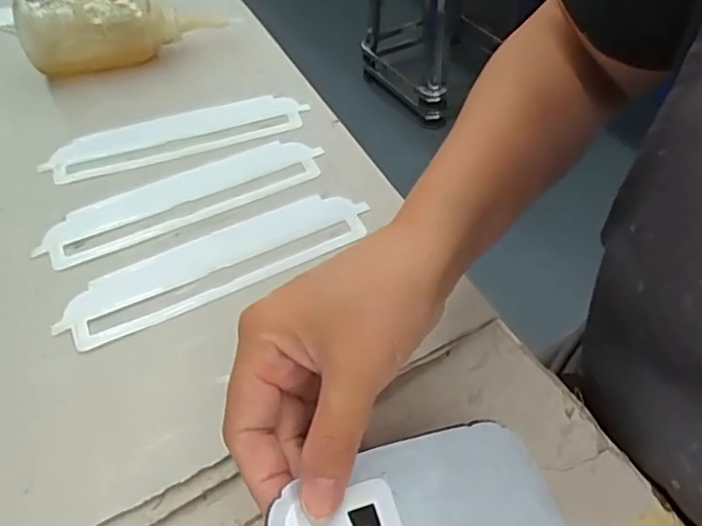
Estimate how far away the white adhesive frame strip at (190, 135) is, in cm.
45.4
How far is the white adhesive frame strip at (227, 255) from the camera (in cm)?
36.8
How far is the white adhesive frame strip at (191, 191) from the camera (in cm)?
40.9
